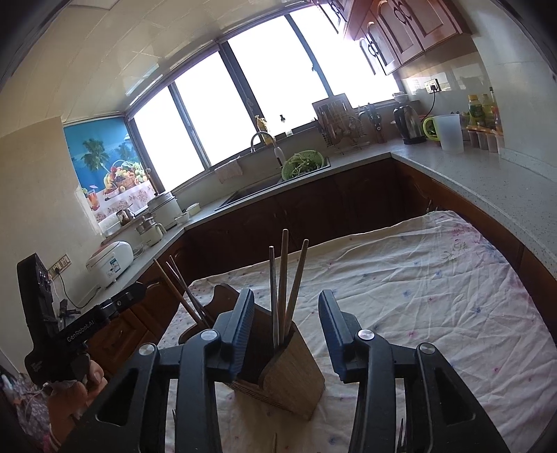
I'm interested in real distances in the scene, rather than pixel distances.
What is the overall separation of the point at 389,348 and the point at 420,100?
1.88 meters

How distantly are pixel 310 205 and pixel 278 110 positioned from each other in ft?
3.30

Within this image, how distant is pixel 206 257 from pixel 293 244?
0.66m

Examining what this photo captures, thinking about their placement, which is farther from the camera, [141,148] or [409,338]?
[141,148]

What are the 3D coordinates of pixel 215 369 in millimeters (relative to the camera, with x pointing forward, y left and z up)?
(65, 25, -47)

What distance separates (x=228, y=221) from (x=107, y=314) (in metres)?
1.23

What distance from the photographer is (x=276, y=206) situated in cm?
125.0

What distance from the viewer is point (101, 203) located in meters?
1.34

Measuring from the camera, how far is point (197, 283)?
2.074 ft

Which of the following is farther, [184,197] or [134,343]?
[184,197]

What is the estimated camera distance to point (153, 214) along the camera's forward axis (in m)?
1.58

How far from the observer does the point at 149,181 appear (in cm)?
198.6

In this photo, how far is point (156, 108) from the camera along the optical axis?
1.69 meters

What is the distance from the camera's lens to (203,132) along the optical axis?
5.935ft

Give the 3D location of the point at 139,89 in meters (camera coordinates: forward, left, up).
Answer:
(1.467, 1.531, 1.595)

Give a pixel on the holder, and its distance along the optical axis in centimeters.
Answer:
(296, 376), 18.2 centimeters

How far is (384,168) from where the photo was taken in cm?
102.5

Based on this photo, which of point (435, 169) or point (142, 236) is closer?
point (435, 169)
